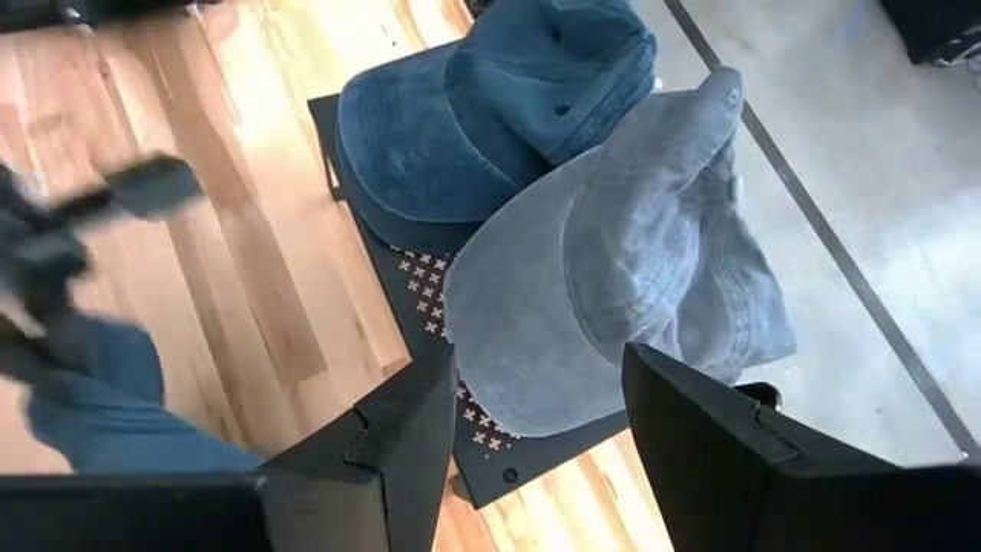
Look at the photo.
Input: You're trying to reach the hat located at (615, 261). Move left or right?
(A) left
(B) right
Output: B
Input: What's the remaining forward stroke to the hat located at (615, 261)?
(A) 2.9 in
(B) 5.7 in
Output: B
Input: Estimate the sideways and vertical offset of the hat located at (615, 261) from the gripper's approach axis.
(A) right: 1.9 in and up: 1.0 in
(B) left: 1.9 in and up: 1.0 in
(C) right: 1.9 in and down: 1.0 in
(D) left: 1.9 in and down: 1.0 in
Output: C
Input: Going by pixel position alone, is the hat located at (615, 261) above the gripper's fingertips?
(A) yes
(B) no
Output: A
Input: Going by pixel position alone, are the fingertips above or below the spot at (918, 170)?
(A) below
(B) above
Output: A
